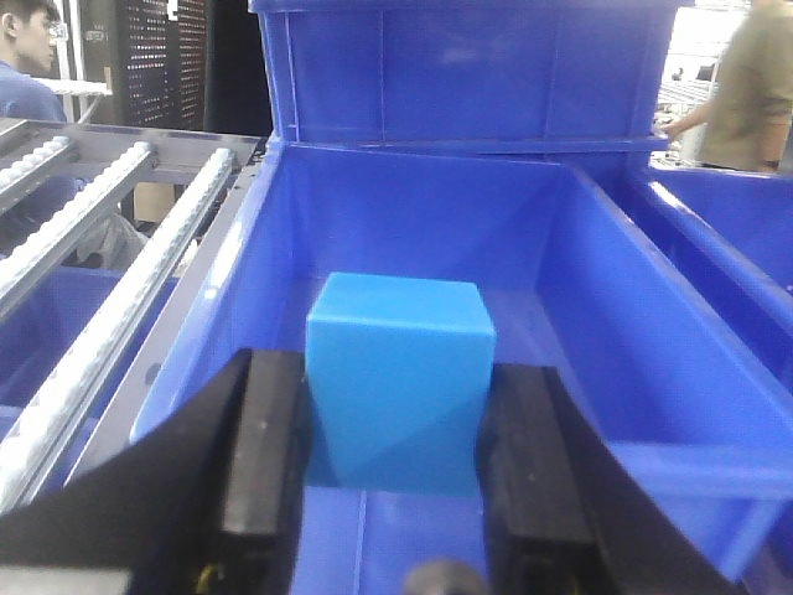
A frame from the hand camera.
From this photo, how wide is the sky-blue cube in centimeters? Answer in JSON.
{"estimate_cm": 3.3}
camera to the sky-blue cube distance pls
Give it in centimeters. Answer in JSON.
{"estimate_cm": 11.1}
